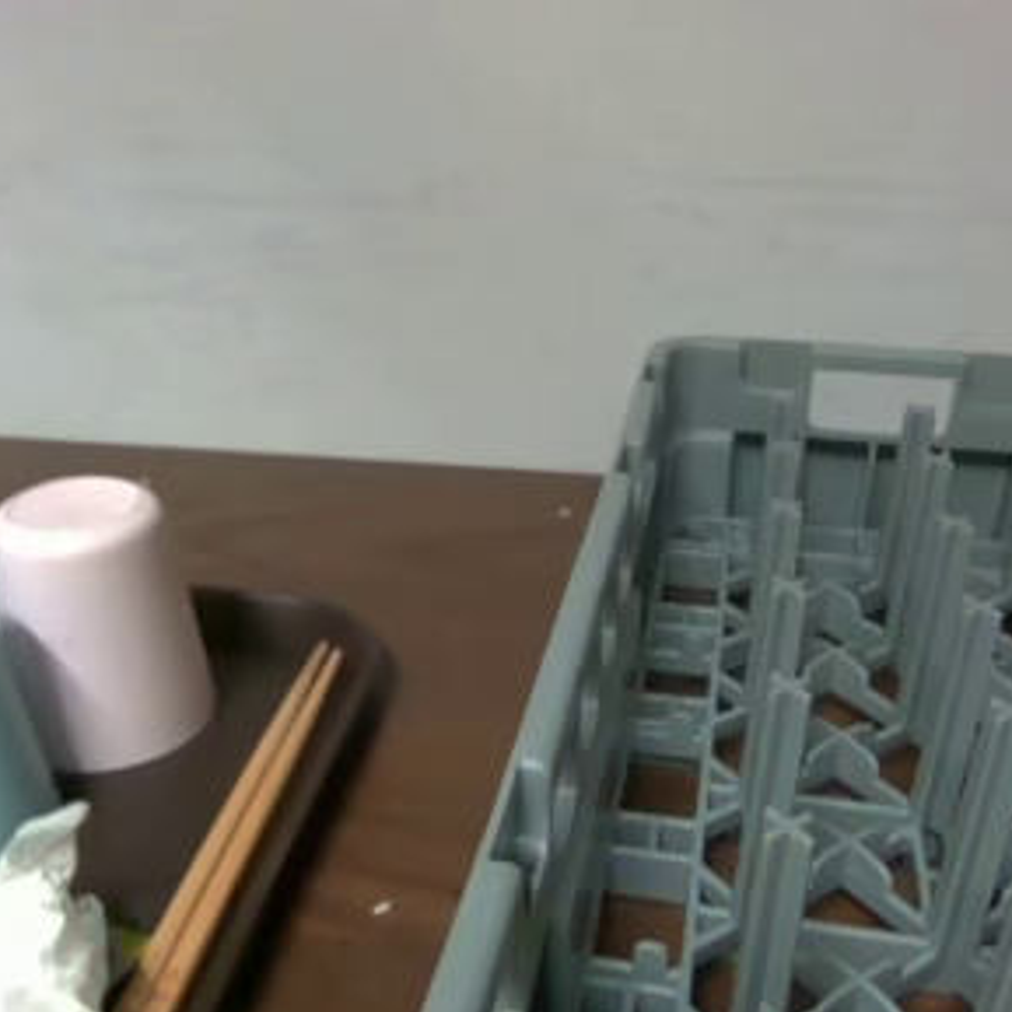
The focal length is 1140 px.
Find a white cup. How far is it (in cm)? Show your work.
Position in the image: (82, 558)
Opposite edges: (54, 480), (138, 762)
Size in the image = sqrt((138 - 54)^2 + (762 - 480)^2) = 294 px
Real size ≈ 10.0 cm
Depth = focal length * real size / size in the image = 1140 * 10.0 / 294 = 38.8 cm
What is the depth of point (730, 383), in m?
0.477
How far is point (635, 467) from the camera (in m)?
0.354
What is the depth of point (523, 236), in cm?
56.7
